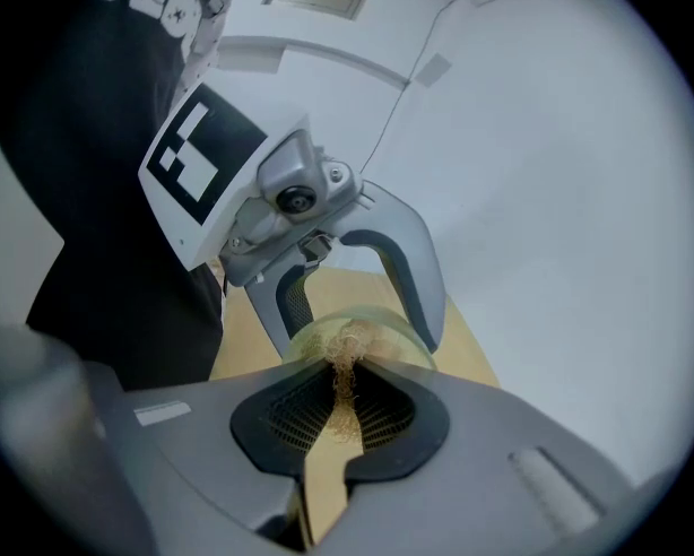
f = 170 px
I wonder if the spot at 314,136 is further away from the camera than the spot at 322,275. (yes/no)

yes

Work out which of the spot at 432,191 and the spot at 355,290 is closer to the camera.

spot at 355,290

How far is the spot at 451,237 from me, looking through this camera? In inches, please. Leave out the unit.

20.0

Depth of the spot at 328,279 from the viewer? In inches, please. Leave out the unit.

15.9

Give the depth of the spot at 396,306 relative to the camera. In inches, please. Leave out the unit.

15.7

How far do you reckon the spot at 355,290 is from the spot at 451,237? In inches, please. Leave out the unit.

15.0

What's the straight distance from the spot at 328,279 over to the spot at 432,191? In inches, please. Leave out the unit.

21.3

